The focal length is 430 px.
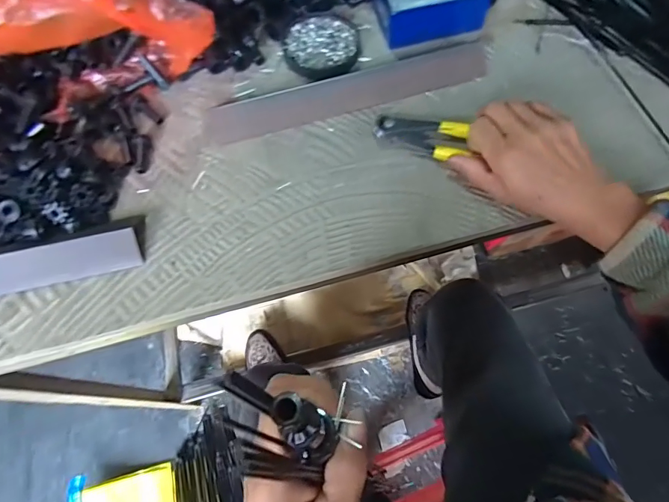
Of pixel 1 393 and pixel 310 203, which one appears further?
pixel 1 393

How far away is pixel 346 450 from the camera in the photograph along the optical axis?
0.753ft

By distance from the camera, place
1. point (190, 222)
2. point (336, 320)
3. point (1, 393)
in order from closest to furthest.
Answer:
point (190, 222) < point (1, 393) < point (336, 320)

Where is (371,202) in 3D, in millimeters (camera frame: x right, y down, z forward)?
(34, -45, 392)

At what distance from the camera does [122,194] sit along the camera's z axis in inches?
15.93

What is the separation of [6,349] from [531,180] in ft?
1.452

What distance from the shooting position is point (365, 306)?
1.058 metres

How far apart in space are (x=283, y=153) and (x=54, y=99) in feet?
0.794

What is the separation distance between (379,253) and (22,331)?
0.991ft

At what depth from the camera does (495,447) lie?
0.520 metres

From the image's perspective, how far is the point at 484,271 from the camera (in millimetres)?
1188

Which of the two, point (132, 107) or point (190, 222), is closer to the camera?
point (190, 222)

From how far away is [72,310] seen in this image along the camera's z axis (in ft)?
1.209

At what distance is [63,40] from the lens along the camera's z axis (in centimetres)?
40.2

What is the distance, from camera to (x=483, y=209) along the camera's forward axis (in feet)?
1.255

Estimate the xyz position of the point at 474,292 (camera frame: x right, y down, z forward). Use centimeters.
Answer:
(18.0, 5.2, 55.8)

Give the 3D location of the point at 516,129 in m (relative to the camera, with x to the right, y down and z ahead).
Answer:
(0.149, -0.100, 0.345)

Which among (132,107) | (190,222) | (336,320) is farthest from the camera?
(336,320)

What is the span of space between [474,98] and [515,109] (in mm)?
90

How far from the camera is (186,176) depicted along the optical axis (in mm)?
412

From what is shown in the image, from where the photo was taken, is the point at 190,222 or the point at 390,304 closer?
the point at 190,222

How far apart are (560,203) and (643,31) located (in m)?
0.277

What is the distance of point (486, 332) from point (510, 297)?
472mm
